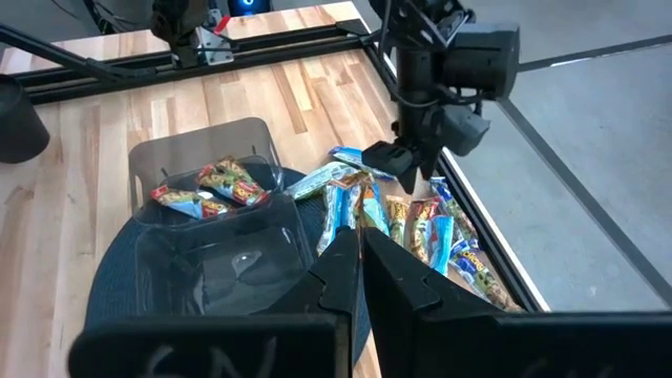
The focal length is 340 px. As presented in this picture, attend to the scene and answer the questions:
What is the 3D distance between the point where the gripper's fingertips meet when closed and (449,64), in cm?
32.2

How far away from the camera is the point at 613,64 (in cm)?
216.0

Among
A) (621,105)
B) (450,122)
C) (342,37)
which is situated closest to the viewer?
(450,122)

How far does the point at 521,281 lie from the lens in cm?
46.8

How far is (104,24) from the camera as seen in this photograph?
4.973 ft

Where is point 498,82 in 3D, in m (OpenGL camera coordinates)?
(0.169, 0.108, -0.351)

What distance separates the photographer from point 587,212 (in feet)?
5.063

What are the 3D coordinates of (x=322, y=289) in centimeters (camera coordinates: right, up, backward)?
(-0.2, -2.0, -6.7)

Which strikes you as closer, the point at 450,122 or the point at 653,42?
the point at 450,122

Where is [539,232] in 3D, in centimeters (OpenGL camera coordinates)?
(88.7, -19.7, -147.2)

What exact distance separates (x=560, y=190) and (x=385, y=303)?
1.854 metres

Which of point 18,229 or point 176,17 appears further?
point 176,17

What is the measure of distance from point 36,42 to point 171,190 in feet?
1.098

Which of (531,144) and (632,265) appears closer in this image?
(632,265)

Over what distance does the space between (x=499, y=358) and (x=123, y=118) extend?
2.345ft

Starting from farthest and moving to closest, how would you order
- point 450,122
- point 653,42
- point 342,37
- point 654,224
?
point 653,42 → point 654,224 → point 342,37 → point 450,122

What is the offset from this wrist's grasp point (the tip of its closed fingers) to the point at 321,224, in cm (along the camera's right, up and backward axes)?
(-2.9, -3.7, -40.2)

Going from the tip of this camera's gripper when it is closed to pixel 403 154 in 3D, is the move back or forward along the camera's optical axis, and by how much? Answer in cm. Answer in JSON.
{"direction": "forward", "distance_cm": 29.7}

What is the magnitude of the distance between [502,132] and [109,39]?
172.0 centimetres

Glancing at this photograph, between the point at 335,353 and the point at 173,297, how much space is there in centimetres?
47.4

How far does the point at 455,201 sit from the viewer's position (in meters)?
0.525

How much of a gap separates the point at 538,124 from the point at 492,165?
0.438 meters

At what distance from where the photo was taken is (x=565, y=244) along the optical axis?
1.449 m

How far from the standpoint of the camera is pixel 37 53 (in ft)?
1.814

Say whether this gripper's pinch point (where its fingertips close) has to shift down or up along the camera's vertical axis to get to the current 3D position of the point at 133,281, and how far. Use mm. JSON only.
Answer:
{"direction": "down", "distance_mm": 107}

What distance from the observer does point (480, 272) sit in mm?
464

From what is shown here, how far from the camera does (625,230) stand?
1504 millimetres
